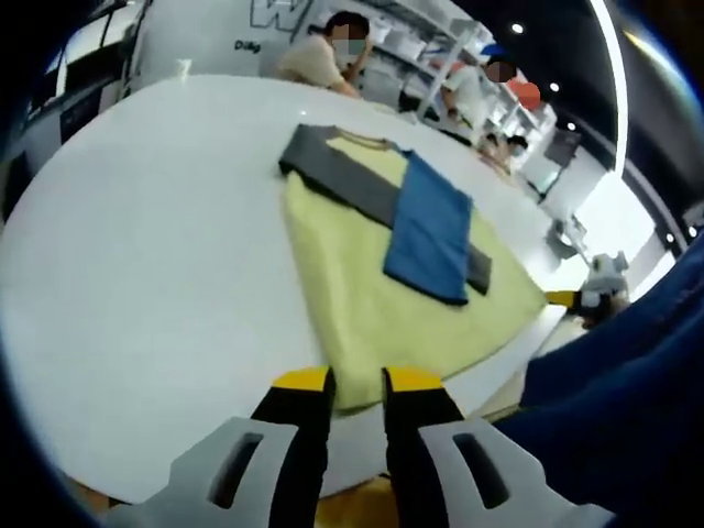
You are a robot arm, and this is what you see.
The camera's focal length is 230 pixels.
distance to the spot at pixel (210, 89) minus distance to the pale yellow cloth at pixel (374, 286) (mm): 245
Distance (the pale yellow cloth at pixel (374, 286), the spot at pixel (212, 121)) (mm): 378
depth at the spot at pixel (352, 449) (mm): 99
